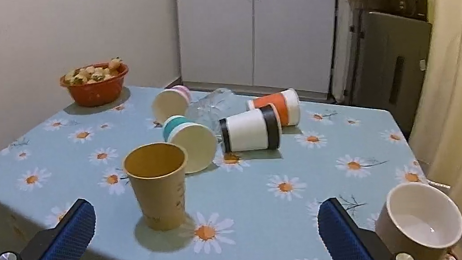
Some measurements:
**Question:** Say the brown paper cup near (153, 167) is blown leftward. Does it drift toward the edge or the middle of the image?
**Answer:** The edge

**Question:** If a robot cleared objects in order of distance from the camera, nearest first, would the teal-banded cup near (199, 142) be cleared before the beige mug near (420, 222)?
**Answer:** No

**Question:** Which side of the beige mug would I tap, left or right as seen in the image, to move it farther from the brown paper cup near (153, 167)?
**Answer:** Left

**Question:** Suppose a radar at the camera lens pinged once. Would the echo off the teal-banded cup near (199, 142) arrive before the echo off the beige mug?
**Answer:** No

**Question:** To slide the beige mug to the nearest side edge of the photo, which way should it move, left or right?
**Answer:** Right

